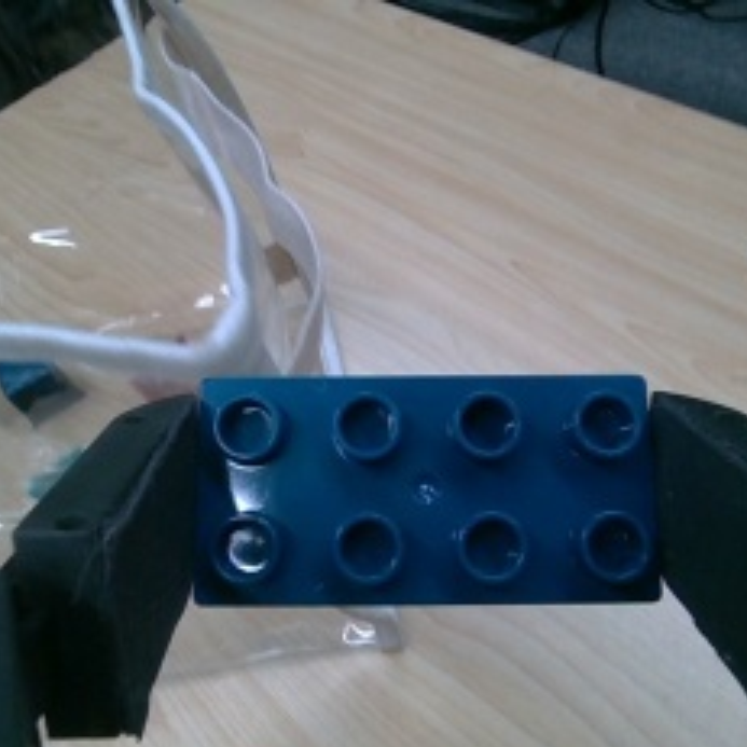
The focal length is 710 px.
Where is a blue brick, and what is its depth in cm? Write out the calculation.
Position in the image: (422, 493)
Endpoints: (426, 379), (426, 603)
Size in pixels = 603 − 379 = 224 px
Physical size ≈ 3.0 cm
Distance from the camera = focal length × physical size ÷ size in pixels = 710 × 3.0 ÷ 224 = 9.5 cm
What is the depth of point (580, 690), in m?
0.278
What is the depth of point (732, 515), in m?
0.077
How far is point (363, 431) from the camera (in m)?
0.097
